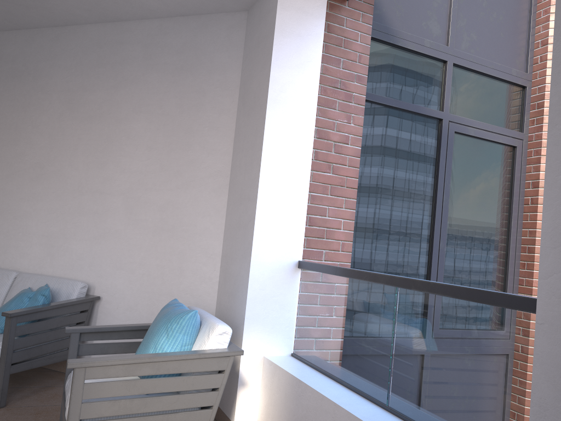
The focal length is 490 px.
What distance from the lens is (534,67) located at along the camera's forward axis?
4444mm

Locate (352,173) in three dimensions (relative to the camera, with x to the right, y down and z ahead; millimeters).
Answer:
(489, -251, 3298)

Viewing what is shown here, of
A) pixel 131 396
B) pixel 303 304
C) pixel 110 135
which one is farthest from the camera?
pixel 110 135

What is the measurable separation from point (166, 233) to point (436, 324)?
7.51 feet

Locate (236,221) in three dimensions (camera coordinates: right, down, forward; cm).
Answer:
(-30, 8, 330)

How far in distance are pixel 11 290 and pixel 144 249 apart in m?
1.13

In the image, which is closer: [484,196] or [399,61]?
[399,61]

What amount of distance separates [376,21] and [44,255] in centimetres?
331

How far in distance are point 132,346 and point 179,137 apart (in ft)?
5.24

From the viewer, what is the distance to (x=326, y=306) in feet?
9.11

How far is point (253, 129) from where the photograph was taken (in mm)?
3214

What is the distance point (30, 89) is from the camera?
432cm

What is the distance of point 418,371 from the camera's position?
6.69ft

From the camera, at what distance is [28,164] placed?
424 cm

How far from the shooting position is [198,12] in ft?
12.3

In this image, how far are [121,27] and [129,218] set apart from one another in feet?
5.26

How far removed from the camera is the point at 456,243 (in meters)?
4.07

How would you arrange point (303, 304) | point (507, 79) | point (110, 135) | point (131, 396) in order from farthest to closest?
point (507, 79), point (110, 135), point (303, 304), point (131, 396)

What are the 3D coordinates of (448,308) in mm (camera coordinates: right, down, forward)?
(668, 390, 1927)

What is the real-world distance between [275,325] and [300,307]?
19 centimetres

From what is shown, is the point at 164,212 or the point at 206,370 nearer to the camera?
the point at 206,370

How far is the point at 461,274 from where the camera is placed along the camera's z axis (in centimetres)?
408

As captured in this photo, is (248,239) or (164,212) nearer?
(248,239)
